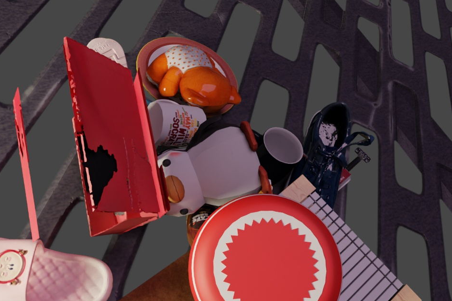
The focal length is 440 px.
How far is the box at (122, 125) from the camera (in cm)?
59.5
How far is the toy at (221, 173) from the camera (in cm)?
69.6
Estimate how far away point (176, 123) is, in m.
0.751
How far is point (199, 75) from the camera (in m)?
0.830
